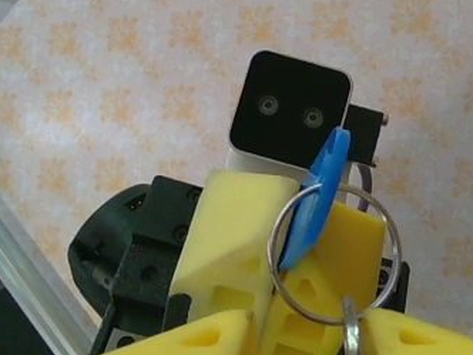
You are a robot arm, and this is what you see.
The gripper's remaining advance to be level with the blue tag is 16 mm.
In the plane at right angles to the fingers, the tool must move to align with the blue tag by 3 mm right and 22 mm up.
